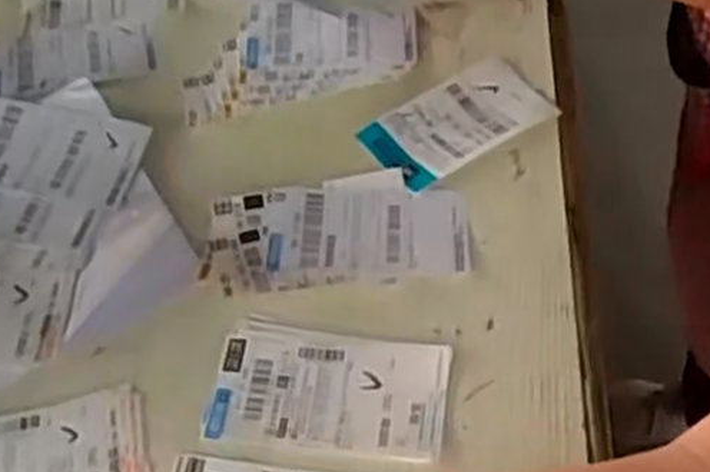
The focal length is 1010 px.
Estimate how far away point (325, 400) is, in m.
0.595
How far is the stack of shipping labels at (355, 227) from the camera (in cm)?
66.8
